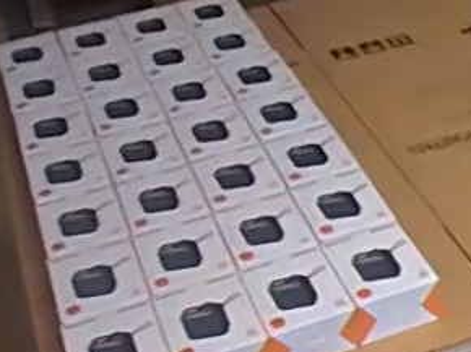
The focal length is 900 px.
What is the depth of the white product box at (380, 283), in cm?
100.3
